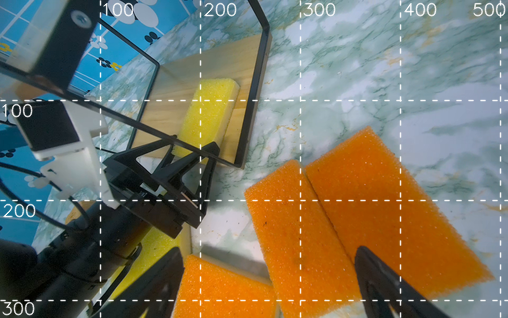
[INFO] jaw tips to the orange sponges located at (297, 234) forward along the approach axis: 5 cm.
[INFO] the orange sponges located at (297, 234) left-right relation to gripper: Right.
